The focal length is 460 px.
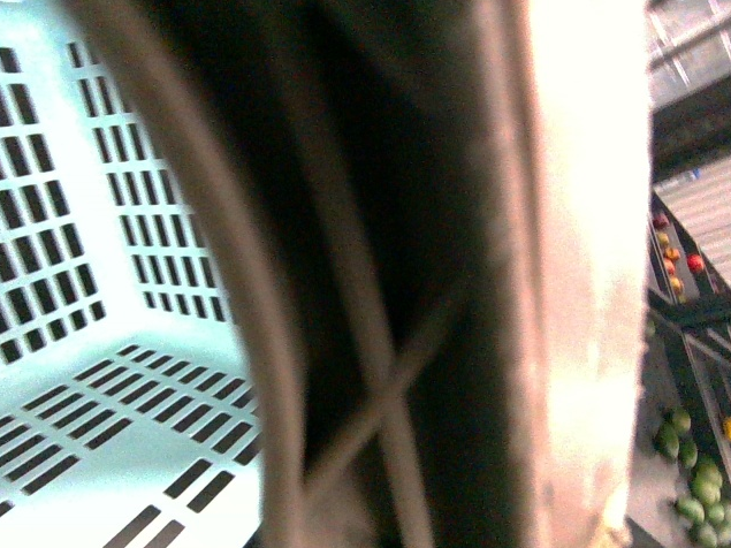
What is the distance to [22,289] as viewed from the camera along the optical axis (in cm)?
26.4

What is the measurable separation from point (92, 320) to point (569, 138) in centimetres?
30.6

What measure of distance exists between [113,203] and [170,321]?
0.086 meters

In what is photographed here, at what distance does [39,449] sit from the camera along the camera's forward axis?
0.227 meters

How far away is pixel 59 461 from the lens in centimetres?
22.0

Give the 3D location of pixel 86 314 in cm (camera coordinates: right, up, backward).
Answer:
(-17.8, -2.6, -29.1)

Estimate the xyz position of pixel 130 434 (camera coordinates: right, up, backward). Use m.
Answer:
(-0.122, -0.083, -0.235)

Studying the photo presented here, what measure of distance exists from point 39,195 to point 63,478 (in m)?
0.160

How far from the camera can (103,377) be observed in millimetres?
277

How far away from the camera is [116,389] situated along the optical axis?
0.877ft

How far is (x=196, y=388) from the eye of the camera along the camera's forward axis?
0.266 metres

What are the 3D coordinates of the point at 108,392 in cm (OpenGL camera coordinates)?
(-15.0, -6.9, -26.5)

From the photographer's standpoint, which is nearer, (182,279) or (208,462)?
(208,462)

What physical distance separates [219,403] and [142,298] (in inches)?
4.27

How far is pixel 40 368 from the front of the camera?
0.884ft

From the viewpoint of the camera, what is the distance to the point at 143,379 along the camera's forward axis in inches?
10.81

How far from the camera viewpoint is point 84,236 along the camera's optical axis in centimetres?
28.6

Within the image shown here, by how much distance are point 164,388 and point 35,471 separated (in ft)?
0.231

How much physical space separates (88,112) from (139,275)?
10.5cm
